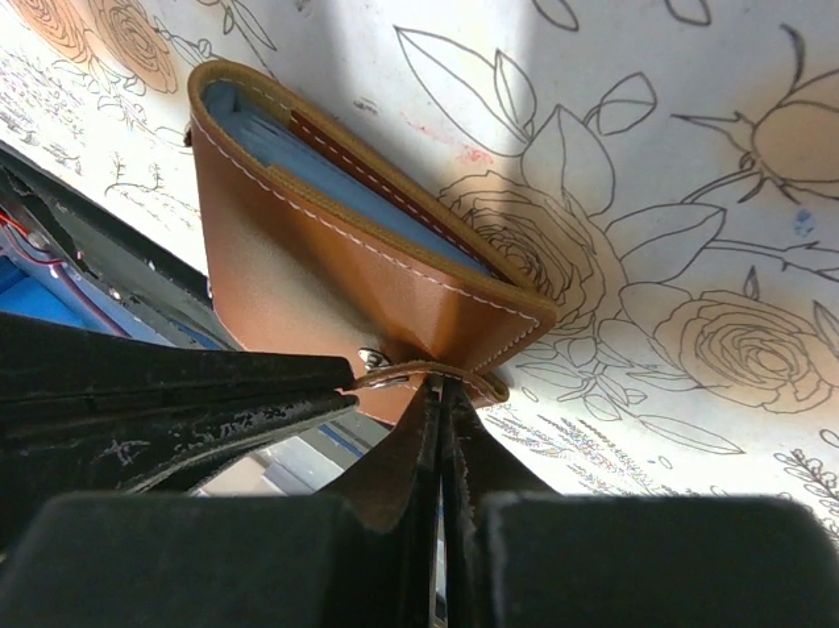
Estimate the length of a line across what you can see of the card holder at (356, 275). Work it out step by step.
Physical size ~ 8.9 cm
Edge pixels: (195, 162), (505, 398)
Size in pixels = sqrt((505 - 195)**2 + (398 - 162)**2) = 390 px
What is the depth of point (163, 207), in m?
0.206
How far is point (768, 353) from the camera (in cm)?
8.6
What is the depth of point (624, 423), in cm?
12.5
